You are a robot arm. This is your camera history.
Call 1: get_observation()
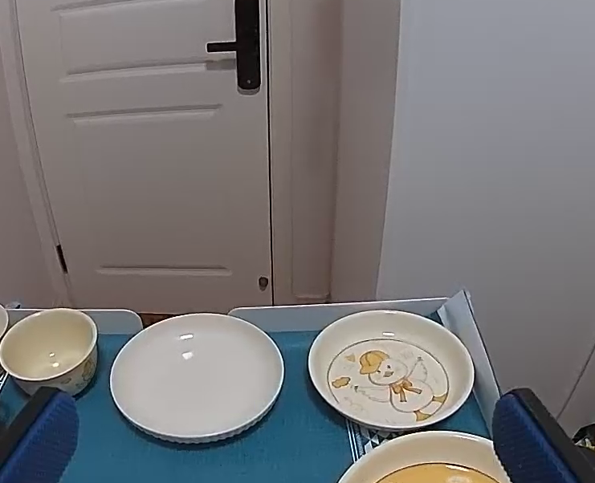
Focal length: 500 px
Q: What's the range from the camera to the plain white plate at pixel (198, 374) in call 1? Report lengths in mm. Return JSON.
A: {"value_mm": 505}
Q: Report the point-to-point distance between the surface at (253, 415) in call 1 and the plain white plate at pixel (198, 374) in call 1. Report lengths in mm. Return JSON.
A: {"value_mm": 86}
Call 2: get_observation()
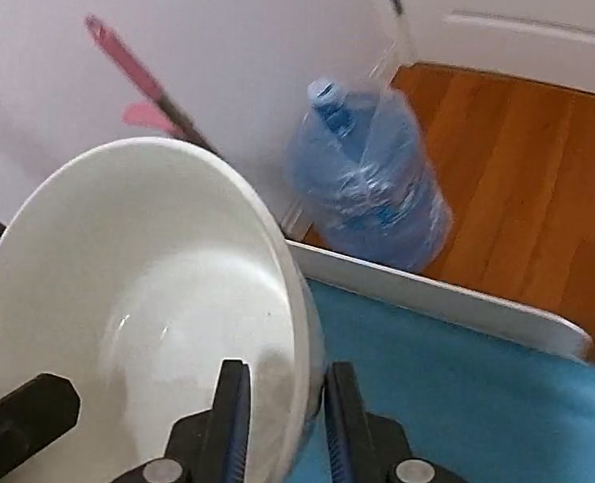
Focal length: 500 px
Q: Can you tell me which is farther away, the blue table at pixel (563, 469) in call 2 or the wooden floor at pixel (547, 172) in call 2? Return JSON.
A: {"value": "wooden floor"}
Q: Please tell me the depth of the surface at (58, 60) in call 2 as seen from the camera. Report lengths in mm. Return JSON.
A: {"value_mm": 682}
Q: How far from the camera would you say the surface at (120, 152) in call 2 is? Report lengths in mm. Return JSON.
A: {"value_mm": 141}
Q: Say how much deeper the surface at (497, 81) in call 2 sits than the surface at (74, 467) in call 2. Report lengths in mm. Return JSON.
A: {"value_mm": 1100}
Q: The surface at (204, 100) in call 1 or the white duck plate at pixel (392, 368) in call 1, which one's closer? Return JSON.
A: {"value": "white duck plate at pixel (392, 368) in call 1"}
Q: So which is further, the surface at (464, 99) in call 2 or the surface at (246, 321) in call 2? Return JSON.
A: {"value": "surface at (464, 99) in call 2"}
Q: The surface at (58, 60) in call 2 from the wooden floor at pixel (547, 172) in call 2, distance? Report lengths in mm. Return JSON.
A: {"value_mm": 1056}
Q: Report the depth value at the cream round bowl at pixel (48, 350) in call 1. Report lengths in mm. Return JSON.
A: {"value_mm": 505}
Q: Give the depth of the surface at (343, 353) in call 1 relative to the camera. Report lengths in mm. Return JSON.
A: {"value_mm": 538}
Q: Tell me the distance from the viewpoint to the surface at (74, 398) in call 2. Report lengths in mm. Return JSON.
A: {"value_mm": 148}
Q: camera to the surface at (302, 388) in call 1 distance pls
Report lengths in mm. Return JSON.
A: {"value_mm": 487}
